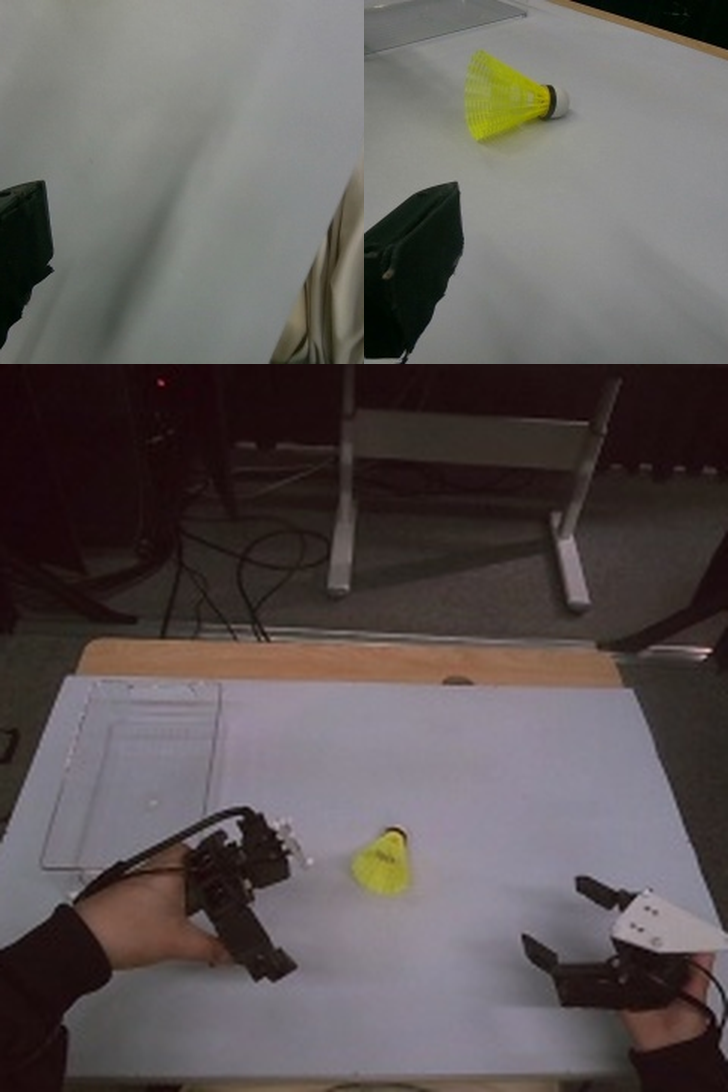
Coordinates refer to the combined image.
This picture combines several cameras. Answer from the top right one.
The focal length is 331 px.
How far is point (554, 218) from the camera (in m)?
0.20
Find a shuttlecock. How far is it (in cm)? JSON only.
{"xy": [507, 96], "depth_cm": 24.6}
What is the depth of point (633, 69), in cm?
36.3
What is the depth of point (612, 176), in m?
0.23
